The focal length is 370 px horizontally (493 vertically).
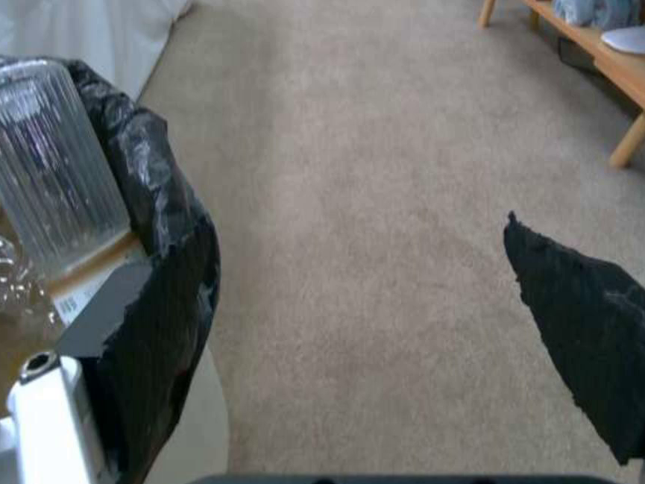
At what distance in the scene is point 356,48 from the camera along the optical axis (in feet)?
4.232

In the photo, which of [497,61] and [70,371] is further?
[497,61]

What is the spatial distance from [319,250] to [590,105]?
88.6cm

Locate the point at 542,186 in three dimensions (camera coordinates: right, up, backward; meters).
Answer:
(0.508, 0.096, -0.818)

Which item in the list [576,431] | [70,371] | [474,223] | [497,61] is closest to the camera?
[70,371]

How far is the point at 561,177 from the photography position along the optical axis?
836mm

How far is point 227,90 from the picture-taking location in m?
1.139

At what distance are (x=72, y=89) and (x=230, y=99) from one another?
3.124ft

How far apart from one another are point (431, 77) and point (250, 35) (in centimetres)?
70.1

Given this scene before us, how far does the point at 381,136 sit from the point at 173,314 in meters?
0.913

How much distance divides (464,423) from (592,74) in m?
1.071

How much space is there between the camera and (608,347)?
81 millimetres

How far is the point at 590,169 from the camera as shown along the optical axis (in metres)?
0.850

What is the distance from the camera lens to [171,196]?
0.189m

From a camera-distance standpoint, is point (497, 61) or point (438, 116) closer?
point (438, 116)

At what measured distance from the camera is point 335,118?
1.022 meters

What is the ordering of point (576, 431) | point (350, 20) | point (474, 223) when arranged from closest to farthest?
1. point (576, 431)
2. point (474, 223)
3. point (350, 20)

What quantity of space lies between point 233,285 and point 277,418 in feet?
0.738

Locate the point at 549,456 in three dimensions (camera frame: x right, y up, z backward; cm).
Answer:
(31.5, -22.3, -49.1)

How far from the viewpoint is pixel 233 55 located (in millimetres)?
1291

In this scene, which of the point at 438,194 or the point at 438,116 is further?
the point at 438,116

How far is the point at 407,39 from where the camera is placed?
1.328 meters

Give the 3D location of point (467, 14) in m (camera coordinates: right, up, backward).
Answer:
(0.596, 0.699, -1.454)
